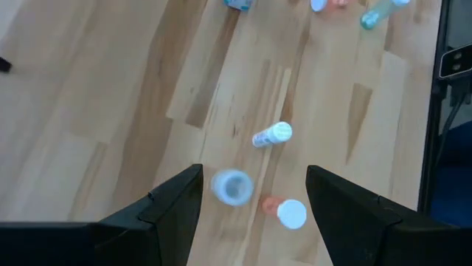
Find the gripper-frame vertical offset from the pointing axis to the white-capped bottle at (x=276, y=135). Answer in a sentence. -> Go 0.021 m down.
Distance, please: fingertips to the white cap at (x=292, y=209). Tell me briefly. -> 0.131 m.
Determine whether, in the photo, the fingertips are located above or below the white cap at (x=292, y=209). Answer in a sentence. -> The fingertips appear above the white cap at (x=292, y=209) in the photo.
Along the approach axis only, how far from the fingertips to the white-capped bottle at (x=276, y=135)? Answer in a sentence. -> I'd say 0.114 m.
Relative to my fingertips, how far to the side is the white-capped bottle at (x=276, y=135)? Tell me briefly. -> From here, 0.025 m to the right.
